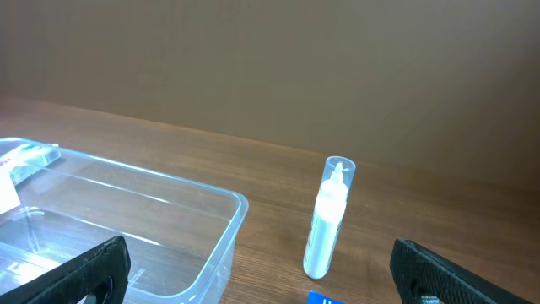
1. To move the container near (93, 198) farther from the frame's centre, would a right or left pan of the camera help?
right
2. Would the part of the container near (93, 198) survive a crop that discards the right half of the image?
yes
